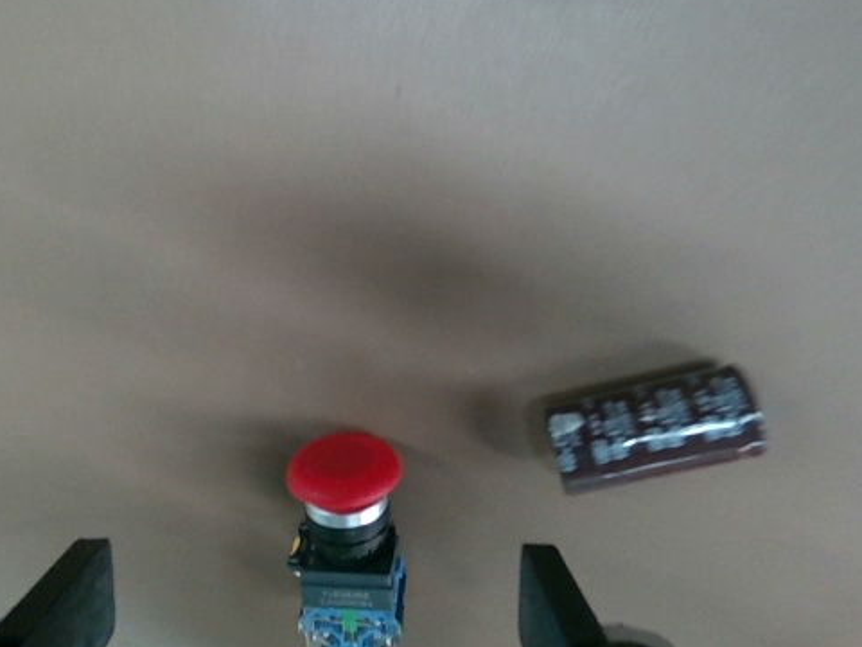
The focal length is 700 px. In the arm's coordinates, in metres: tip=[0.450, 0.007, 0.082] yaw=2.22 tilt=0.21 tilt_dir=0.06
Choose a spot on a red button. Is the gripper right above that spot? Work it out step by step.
Red button: at (345, 495)
Going straight down, the gripper lands at: (365, 405)
Error right in the image ≈ -0.003 m
Error up in the image ≈ -0.018 m
Image right, in the arm's axes = (cos(yaw), sin(yaw)) = (cos(2.22), sin(2.22)) = (-0.605, 0.797)
Image up, in the arm's axes = (-sin(yaw), cos(yaw)) = (-0.797, -0.605)
Move = error right × image right + error up × image up = -0.003 × (-0.605, 0.797) + (-0.018) × (-0.797, -0.605) = (0.016, 0.008) m
Goal = tip + move = (0.450, 0.007) + (0.016, 0.008) = (0.466, 0.015) m
Length of the move = √(0.016² + 0.008²) = 0.018 m
Lined up (within 0.02 m)? 0.018 < 0.02, so yes
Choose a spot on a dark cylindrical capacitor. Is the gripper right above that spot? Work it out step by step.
Dark cylindrical capacitor: at (656, 423)
Going straight down, the gripper lands at: (365, 405)
Error right in the image ≈ 0.092 m
Error up in the image ≈ 0.008 m, after correcting for the viewing angle (in raw pixels, the point is below the landing spot)
Image right, in the arm's axes = (cos(yaw), sin(yaw)) = (cos(2.22), sin(2.22)) = (-0.605, 0.797)
Image up, in the arm's axes = (-sin(yaw), cos(yaw)) = (-0.797, -0.605)
Move = error right × image right + error up × image up = 0.092 × (-0.605, 0.797) + 0.008 × (-0.797, -0.605) = (-0.062, 0.068) m
Goal = tip + move = (0.450, 0.007) + (-0.062, 0.068) = (0.388, 0.075) m
Length of the move = √((-0.062)² + 0.068²) = 0.092 m
Lined up (within 0.02 m)? 0.092 ≥ 0.02, so no
